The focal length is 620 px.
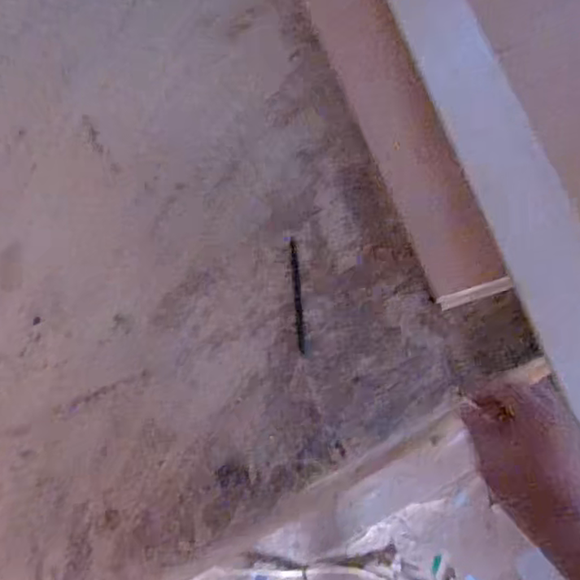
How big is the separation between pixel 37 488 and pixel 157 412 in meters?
0.140

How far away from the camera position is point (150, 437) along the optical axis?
0.660 m

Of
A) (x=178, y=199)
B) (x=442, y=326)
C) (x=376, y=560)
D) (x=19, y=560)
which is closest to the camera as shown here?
(x=19, y=560)

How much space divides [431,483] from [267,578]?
1.387 feet

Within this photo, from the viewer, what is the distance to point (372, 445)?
0.646 metres

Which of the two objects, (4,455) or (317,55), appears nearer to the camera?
(4,455)

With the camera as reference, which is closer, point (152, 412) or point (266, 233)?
point (152, 412)

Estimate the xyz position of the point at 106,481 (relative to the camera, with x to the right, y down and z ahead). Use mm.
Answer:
(-188, 196, 640)

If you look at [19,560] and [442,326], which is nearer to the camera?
[19,560]

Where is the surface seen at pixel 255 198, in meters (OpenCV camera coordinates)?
(-0.043, -0.114, 0.777)

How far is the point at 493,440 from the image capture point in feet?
1.711

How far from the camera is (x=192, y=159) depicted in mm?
821

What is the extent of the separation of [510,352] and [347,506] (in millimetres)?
842

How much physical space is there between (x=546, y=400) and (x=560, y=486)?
0.066m

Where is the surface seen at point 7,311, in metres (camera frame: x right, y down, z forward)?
(-0.334, 0.025, 0.743)

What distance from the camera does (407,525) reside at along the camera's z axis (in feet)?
4.554

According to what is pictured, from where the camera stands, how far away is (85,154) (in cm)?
84.1

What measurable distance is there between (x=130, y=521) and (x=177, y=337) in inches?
7.78

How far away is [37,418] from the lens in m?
0.667

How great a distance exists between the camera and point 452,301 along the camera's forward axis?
69.2cm

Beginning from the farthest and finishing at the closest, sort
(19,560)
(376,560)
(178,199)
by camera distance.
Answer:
1. (376,560)
2. (178,199)
3. (19,560)

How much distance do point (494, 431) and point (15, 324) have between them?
53.9 centimetres

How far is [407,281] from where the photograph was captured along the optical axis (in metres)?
0.703
